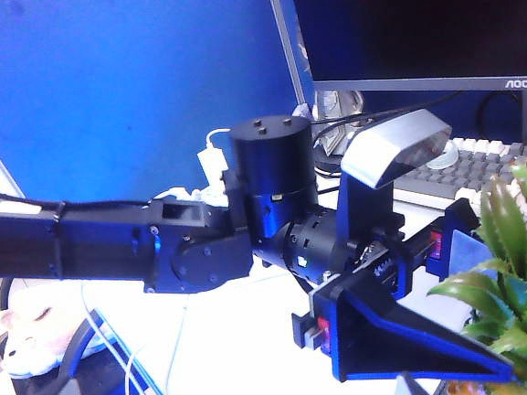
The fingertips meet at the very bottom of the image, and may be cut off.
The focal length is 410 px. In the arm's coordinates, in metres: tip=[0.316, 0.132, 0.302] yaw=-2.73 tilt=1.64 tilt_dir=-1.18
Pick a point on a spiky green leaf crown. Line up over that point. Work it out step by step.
Spiky green leaf crown: at (519, 304)
Spot straight below the gripper: below the image
Offset right in the image ≈ 0.112 m
Offset up in the image ≈ 0.103 m
Image right, in the arm's axes = (cos(yaw), sin(yaw)) = (cos(-2.73), sin(-2.73)) = (-0.916, -0.400)
Image up, in the arm's axes = (-sin(yaw), cos(yaw)) = (0.400, -0.916)
Move = offset right * image right + offset up * image up = 0.112 * (-0.916, -0.400) + 0.103 * (0.400, -0.916) = (-0.061, -0.139) m
New position = tip + move = (0.316, 0.132) + (-0.061, -0.139) = (0.255, -0.007) m
Length of the move = sqrt((-0.061)^2 + (-0.139)^2) = 0.152 m
Lined up before the move (within 0.02 m)? 0.152 >= 0.02, so no
